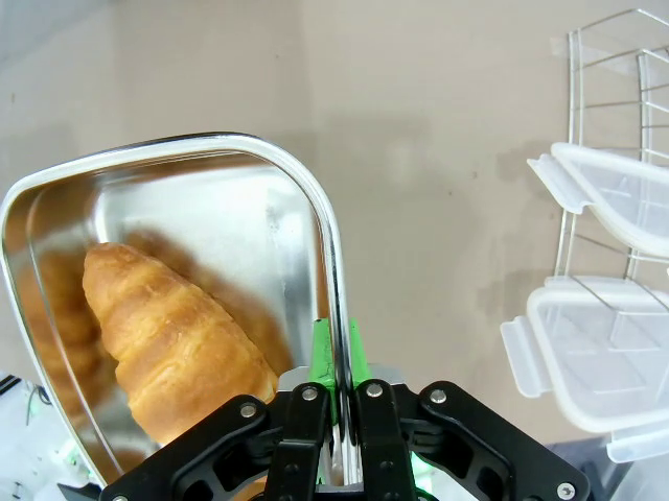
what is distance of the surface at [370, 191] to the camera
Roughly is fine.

31 cm

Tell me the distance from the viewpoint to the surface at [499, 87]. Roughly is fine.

28 cm

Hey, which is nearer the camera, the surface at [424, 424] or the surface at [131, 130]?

The surface at [424, 424]

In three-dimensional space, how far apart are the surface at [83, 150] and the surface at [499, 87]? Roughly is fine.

40 cm

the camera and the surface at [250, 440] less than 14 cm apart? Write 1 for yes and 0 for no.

1

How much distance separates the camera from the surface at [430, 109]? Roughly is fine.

29 cm

